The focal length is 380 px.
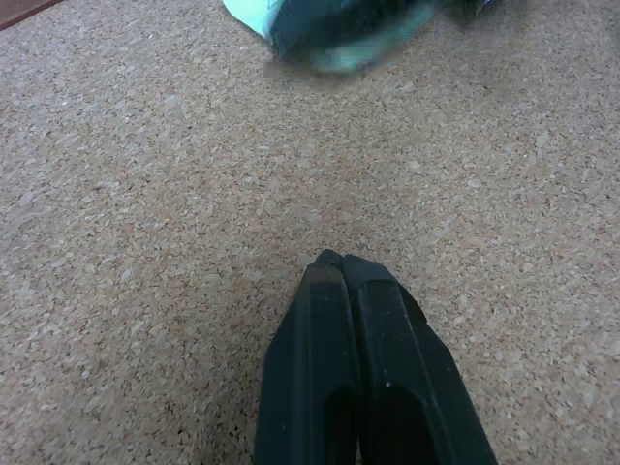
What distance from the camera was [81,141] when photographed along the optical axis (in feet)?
0.409

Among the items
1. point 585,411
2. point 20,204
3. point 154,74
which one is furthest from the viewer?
point 154,74

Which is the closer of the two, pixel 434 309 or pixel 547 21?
pixel 434 309

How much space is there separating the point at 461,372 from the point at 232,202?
7.7 centimetres

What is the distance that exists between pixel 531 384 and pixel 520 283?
0.026 meters

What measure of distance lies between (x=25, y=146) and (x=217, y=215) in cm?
7.1

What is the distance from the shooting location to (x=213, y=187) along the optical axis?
11.7 centimetres

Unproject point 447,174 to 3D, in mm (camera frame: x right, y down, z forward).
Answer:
(43, -20, 120)

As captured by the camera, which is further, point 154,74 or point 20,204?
point 154,74

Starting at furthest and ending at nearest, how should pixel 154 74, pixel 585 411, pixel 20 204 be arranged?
1. pixel 154 74
2. pixel 20 204
3. pixel 585 411

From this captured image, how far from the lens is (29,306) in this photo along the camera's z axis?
0.326 feet

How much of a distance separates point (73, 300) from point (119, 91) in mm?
78

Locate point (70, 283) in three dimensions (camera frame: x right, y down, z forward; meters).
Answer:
(-0.065, 0.013, 0.102)

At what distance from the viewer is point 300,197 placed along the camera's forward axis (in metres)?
0.116

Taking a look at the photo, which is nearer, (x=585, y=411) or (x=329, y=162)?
(x=585, y=411)

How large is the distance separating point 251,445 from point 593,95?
0.162 meters

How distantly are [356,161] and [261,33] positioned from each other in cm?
7.2

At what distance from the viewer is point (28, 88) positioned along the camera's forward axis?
0.136 metres

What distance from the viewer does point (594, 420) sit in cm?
8.9

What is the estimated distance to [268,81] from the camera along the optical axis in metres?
0.138

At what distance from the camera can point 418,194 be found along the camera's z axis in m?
0.117

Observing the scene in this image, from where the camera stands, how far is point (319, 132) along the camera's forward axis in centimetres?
12.8

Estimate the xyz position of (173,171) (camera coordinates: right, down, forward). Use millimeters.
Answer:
(-43, -20, 119)
